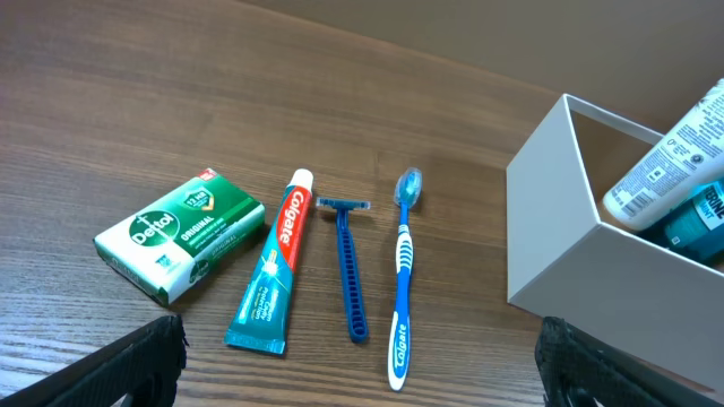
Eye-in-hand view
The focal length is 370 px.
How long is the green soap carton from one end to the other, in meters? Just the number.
0.086

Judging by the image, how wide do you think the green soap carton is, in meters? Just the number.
0.053

